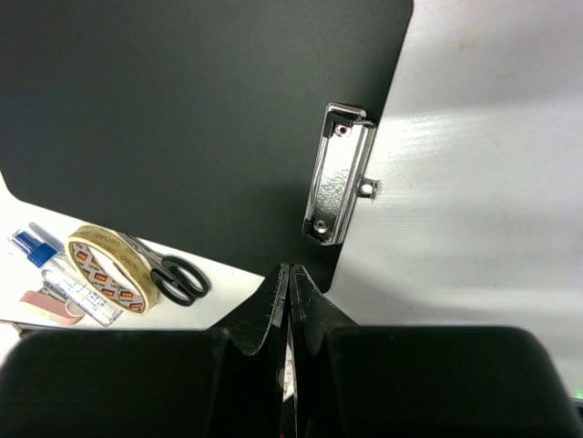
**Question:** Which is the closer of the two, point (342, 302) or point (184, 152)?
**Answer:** point (184, 152)

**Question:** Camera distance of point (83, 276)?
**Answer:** approx. 14.1 inches

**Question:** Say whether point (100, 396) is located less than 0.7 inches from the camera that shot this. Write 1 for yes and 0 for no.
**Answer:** 0

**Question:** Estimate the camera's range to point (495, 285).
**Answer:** approx. 9.3 inches

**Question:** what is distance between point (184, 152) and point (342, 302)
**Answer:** approx. 6.6 inches

